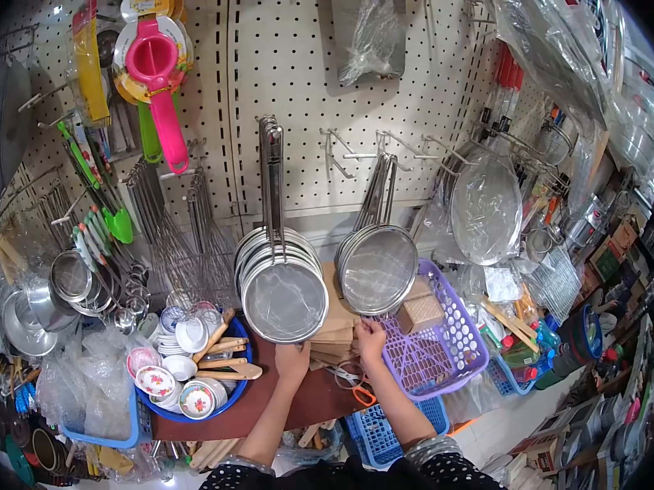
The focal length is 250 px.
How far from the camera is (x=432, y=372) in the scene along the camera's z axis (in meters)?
0.667

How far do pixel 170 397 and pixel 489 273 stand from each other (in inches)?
44.09

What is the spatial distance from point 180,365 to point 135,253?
33.7cm

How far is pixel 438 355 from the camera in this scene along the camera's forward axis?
0.710 m

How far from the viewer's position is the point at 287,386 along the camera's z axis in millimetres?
427

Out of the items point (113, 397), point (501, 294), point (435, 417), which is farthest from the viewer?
point (435, 417)

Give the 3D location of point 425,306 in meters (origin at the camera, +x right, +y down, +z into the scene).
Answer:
(0.320, 0.199, 0.759)

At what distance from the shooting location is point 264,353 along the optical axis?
668 millimetres

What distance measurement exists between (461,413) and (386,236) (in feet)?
3.226

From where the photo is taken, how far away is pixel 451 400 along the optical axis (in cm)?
93.5

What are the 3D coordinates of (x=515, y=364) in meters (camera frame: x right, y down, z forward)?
(0.786, 0.490, 0.734)

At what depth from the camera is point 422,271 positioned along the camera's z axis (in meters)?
0.838

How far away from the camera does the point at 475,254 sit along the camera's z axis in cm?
57.7

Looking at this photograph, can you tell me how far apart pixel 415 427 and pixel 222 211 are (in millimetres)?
586

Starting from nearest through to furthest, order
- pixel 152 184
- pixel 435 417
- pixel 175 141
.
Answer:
pixel 175 141
pixel 152 184
pixel 435 417

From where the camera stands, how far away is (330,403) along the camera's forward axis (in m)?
0.601

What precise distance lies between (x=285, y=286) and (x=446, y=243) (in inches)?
15.61

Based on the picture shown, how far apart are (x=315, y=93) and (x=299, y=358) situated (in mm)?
510

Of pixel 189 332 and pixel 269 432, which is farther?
pixel 189 332

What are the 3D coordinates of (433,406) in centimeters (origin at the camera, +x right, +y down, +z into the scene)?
(49.0, 73.2, 89.5)

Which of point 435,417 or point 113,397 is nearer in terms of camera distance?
point 113,397

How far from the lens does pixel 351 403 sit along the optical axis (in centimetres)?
59.2
